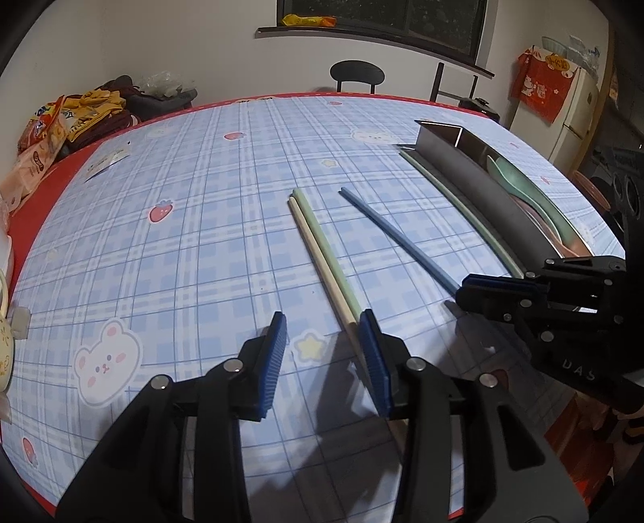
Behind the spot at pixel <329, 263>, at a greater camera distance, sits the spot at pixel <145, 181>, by 6.0 centimeters.
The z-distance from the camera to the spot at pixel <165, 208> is 19.2 centimeters.
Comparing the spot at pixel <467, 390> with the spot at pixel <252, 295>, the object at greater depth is the spot at pixel <252, 295>.
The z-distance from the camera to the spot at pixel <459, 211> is 21.3 centimeters.
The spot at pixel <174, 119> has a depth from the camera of 35.8 centimeters.
